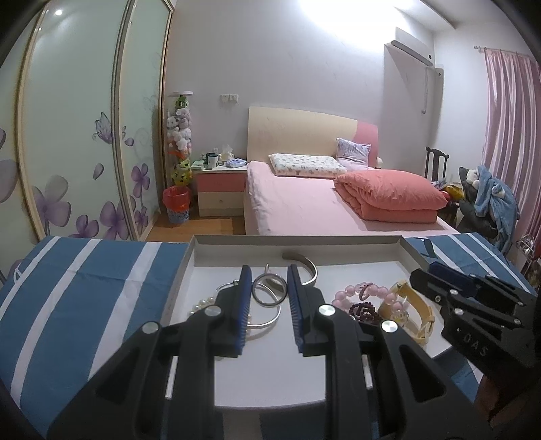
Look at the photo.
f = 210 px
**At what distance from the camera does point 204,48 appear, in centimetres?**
About 145.2 centimetres

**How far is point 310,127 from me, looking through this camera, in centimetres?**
About 193.5 centimetres

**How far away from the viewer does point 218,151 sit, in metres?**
About 1.983 metres

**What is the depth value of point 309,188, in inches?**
About 58.5 inches

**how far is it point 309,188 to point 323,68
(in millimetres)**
About 1401 millimetres

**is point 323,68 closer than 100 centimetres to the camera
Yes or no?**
No

